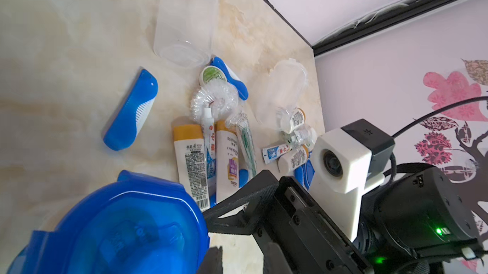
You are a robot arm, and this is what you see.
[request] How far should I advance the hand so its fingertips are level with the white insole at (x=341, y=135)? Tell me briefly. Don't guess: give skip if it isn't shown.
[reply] skip
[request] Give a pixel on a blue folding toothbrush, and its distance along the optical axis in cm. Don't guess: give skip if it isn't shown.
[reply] (x=130, y=111), 26.4 cm
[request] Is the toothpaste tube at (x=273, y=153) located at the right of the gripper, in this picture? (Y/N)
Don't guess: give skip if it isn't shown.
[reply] Y
